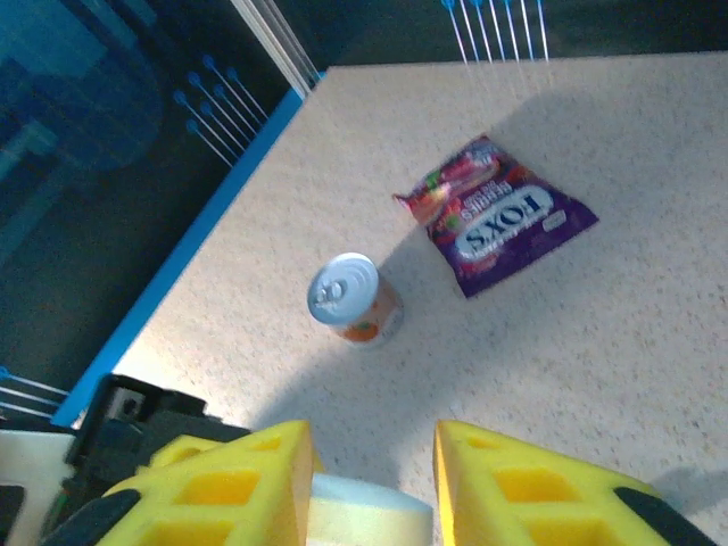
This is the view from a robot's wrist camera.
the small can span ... 94 millimetres
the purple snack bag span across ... 116 millimetres
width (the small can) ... 64 millimetres
